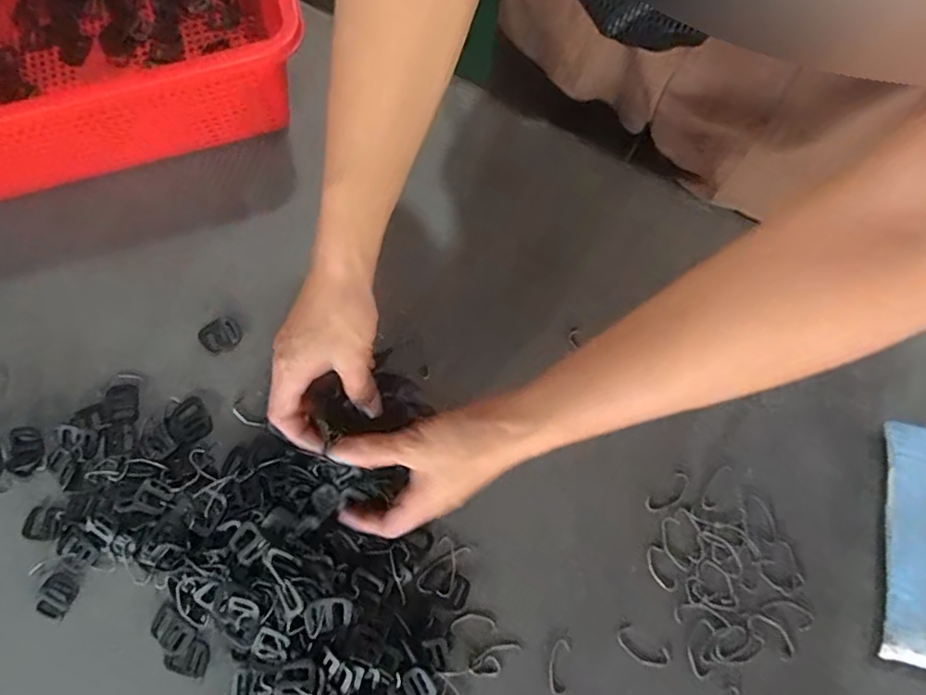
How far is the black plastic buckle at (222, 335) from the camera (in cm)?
48.4
